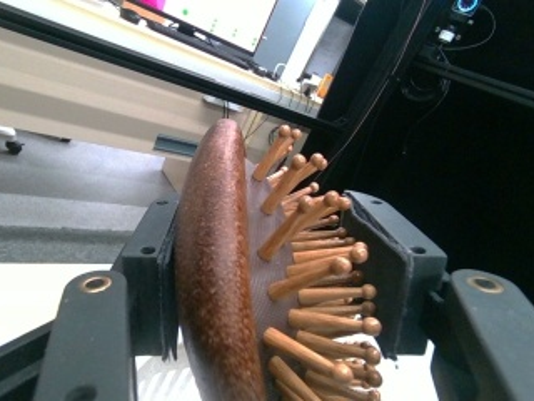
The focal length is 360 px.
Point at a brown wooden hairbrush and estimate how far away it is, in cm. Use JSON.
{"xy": [241, 291], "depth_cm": 6.8}
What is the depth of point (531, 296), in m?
1.016
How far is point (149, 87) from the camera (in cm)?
123.2
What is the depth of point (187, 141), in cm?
144.7
